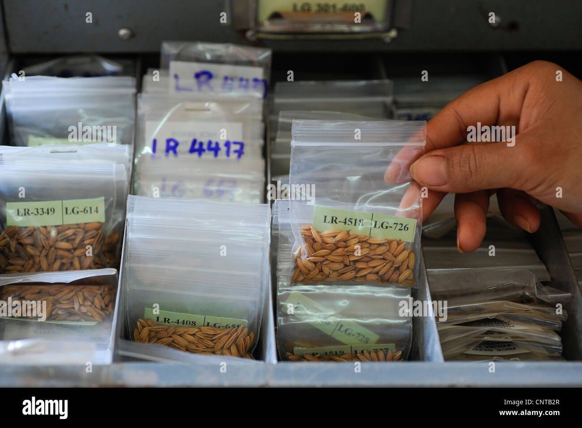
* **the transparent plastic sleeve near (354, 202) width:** 6.9cm
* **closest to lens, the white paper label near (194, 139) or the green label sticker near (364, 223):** the green label sticker
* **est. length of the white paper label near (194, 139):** 5.9cm
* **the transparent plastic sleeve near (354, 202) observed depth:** 42.2cm
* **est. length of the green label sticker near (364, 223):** 5.3cm
